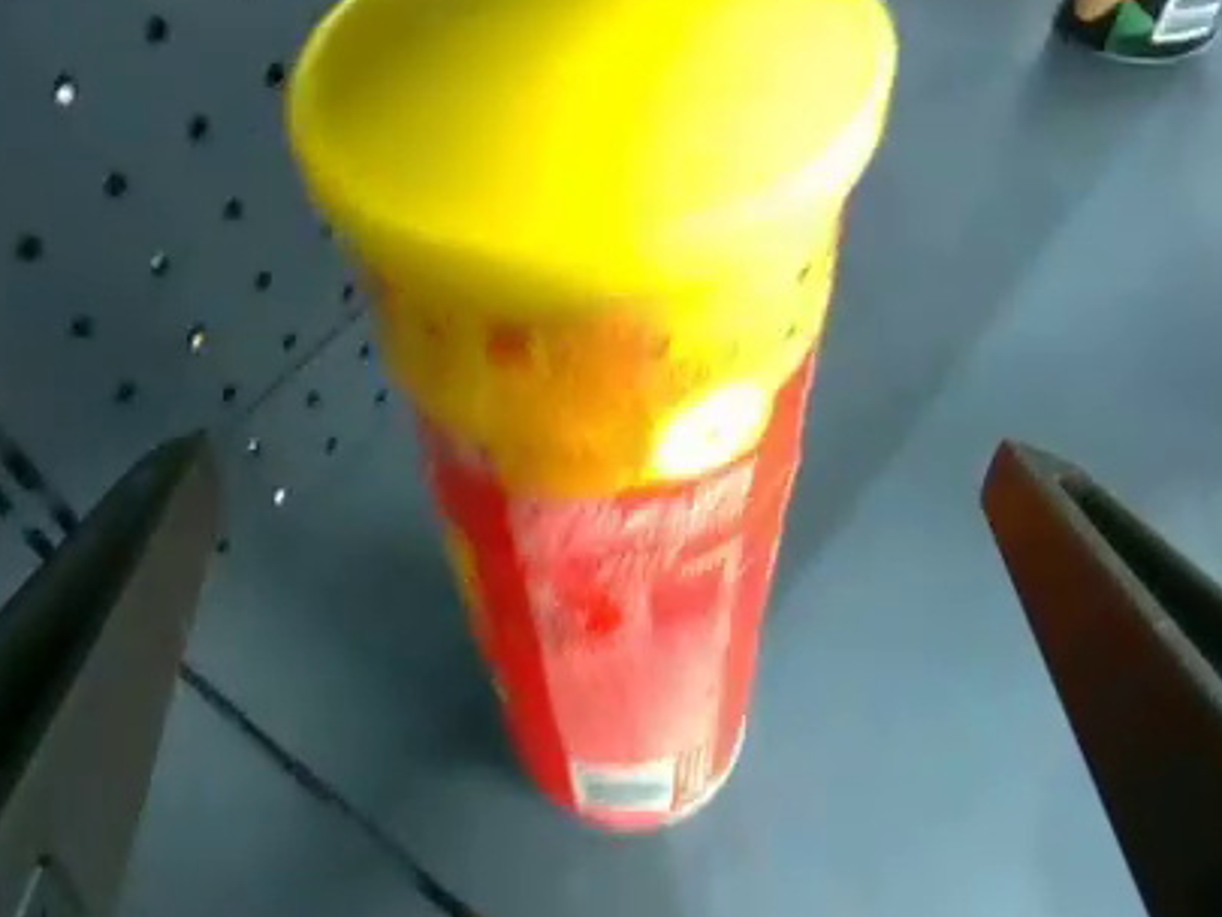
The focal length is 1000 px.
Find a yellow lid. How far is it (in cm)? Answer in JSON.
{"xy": [586, 119], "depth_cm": 10.7}
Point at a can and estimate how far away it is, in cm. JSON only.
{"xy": [1151, 19], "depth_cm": 41.1}
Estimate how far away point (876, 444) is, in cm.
33.5
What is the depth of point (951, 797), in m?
0.27
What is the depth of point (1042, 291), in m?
0.37
